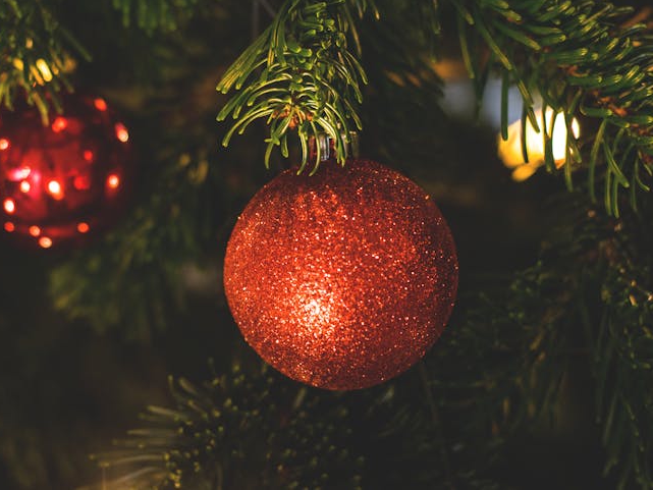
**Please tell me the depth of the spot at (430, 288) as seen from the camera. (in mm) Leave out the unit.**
263

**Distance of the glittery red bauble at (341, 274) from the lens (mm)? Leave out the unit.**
255

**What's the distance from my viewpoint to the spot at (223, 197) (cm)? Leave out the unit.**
37

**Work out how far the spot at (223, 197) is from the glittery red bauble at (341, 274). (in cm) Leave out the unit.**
13

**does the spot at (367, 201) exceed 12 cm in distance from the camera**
yep

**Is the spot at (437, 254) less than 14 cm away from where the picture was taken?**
nope

